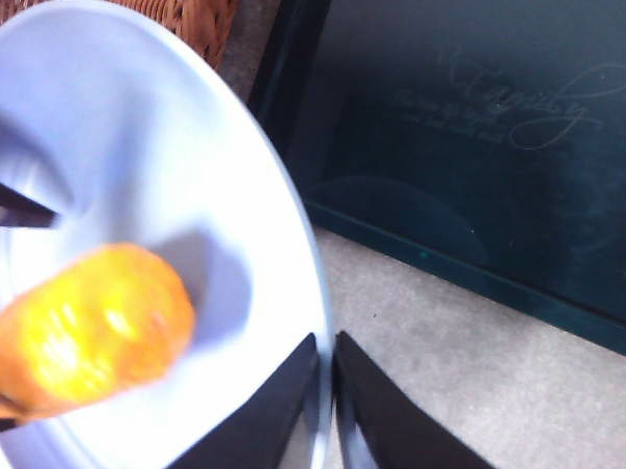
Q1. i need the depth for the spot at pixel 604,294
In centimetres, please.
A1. Relative to the camera, the spot at pixel 604,294 sits at a depth of 17.9 cm.

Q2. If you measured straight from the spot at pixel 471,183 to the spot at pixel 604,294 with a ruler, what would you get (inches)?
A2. A straight line from the spot at pixel 471,183 to the spot at pixel 604,294 would be 2.7 in long.

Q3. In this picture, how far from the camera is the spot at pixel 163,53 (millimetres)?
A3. In camera coordinates, the spot at pixel 163,53 has a depth of 139 mm.

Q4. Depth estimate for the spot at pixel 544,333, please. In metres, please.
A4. Looking through the camera, the spot at pixel 544,333 is about 0.191 m away.

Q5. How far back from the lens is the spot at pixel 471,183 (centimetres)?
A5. The depth of the spot at pixel 471,183 is 20.8 cm.

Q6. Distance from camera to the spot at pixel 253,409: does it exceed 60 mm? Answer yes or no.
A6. Yes.

